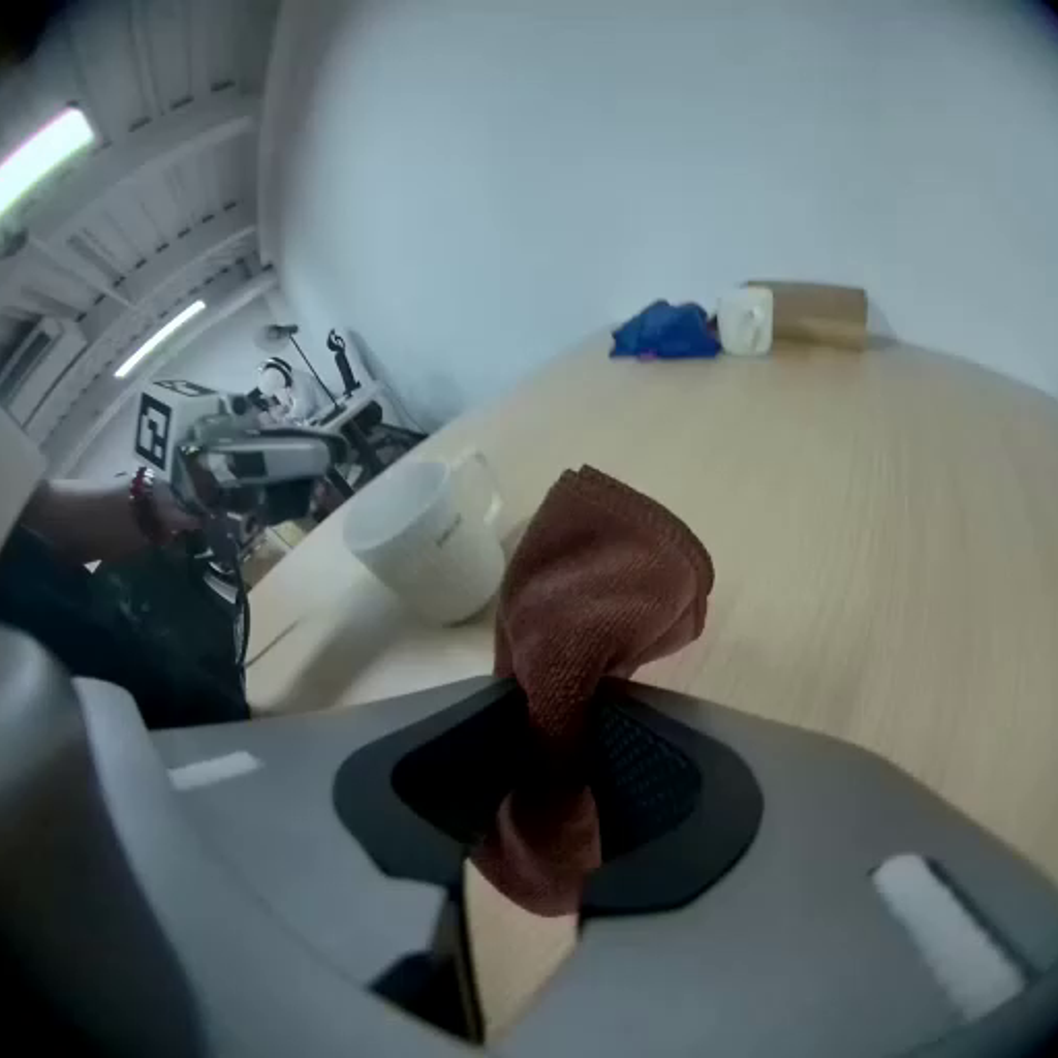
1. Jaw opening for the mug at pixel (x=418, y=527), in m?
Roughly 0.096 meters.
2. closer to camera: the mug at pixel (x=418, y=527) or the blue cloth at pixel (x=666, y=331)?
The closer one is the mug.
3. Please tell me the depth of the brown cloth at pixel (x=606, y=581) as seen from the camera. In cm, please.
9.9 centimeters from the camera.
